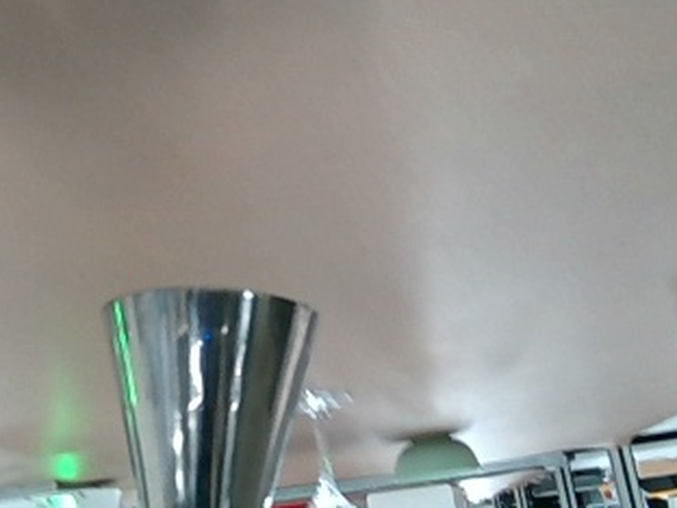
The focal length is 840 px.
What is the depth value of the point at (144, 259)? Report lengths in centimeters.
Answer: 36.2
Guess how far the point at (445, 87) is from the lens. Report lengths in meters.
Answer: 0.263
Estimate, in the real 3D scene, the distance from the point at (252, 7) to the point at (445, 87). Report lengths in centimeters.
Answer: 7.8
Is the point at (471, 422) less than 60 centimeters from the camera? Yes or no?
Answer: No.
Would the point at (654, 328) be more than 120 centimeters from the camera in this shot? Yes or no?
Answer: No.
